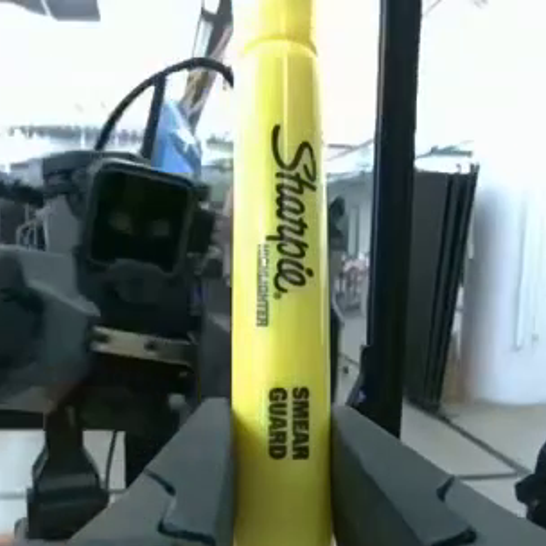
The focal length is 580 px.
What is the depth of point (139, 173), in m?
0.250
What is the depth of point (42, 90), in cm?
412.1
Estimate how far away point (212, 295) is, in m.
0.232
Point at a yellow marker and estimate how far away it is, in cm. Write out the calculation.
Pixel: (279, 396)
Opposite edges: (234, 287), (326, 286)
Size in the image = √((326 − 234)² + (287 − 286)²) = 92 px
True size ≈ 1.6 cm
Distance = focal length × true size ÷ size in the image = 580 × 1.6 ÷ 92 = 10.1 cm
